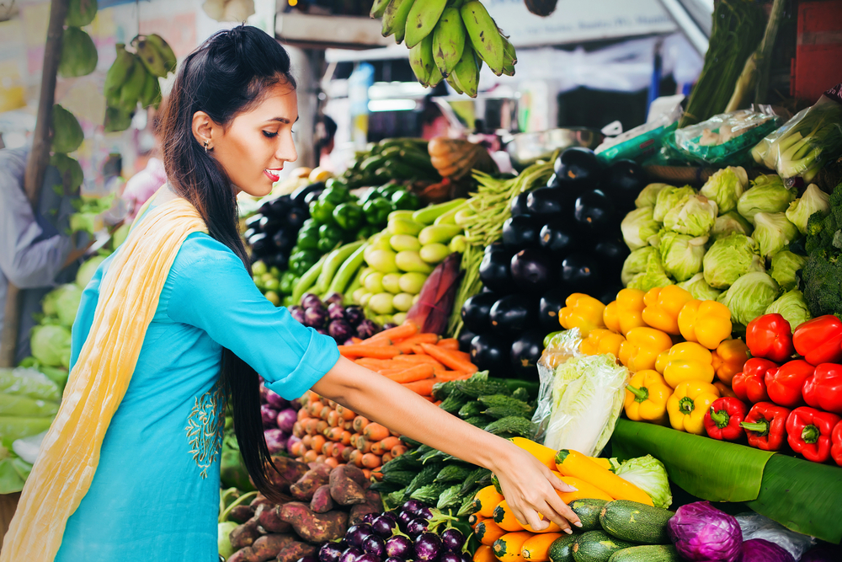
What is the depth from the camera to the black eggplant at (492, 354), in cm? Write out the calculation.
Edge pixels: (492, 333), (492, 374)
True size across the line of sight ≈ 21.9 cm
Size in the image = 374 - 333 = 41 px
Focal length ≈ 580 px
Distance from the camera = focal length × true size / size in the image = 580 × 21.9 / 41 = 309.8 cm
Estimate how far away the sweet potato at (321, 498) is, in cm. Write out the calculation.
Edge pixels: (321, 485), (321, 513)
True size across the line of sight ≈ 11.3 cm
Size in the image = 513 - 485 = 28 px
Distance from the camera = focal length × true size / size in the image = 580 × 11.3 / 28 = 234.1 cm
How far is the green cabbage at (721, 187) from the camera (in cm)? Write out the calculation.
Edge pixels: (709, 199), (743, 167)
True size across the line of sight ≈ 21.5 cm
Size in the image = √((743 - 709)² + (199 - 167)²) = 47 px
Distance from the camera = focal length × true size / size in the image = 580 × 21.5 / 47 = 265.3 cm
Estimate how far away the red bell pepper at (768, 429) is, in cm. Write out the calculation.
Edge pixels: (740, 424), (785, 424)
True size across the line of sight ≈ 13.7 cm
Size in the image = 785 - 740 = 45 px
Distance from the camera = focal length × true size / size in the image = 580 × 13.7 / 45 = 176.6 cm
